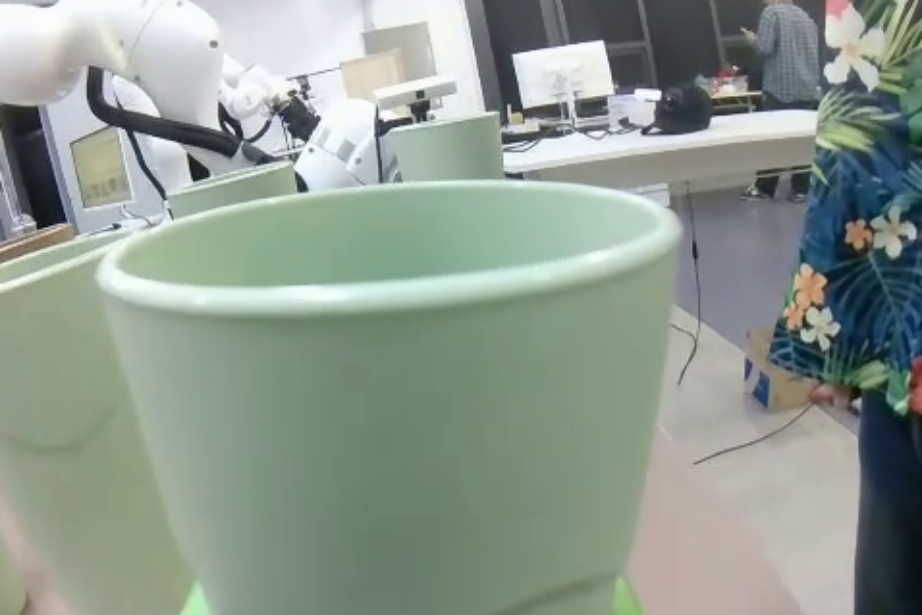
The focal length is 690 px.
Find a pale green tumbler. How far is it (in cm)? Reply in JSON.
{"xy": [396, 384], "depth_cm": 6.1}
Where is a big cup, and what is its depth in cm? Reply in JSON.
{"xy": [18, 336], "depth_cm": 18.2}
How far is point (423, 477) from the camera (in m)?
0.065
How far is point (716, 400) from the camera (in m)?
2.102
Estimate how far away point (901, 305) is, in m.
0.330
